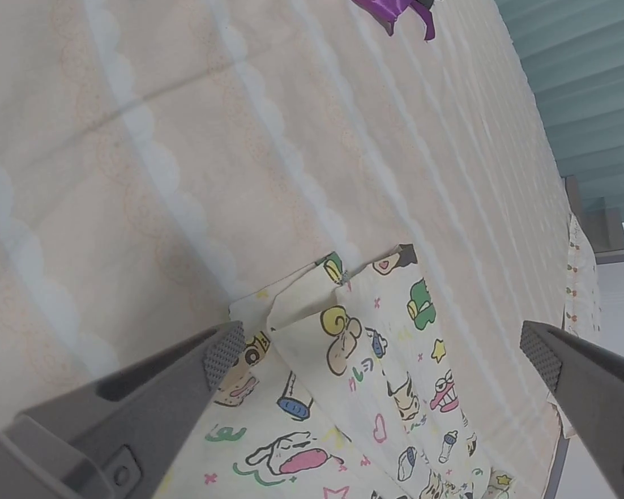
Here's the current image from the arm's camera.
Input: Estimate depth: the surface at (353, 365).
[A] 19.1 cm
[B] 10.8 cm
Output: A
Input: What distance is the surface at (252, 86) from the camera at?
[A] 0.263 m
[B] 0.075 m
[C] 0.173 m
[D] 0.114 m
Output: C
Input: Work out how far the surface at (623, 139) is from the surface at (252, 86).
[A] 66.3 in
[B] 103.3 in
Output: A
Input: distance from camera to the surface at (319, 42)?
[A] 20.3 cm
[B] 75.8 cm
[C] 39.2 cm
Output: A
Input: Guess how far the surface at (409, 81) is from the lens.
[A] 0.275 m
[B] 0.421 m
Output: A
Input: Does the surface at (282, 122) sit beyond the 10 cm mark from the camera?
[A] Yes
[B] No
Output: A
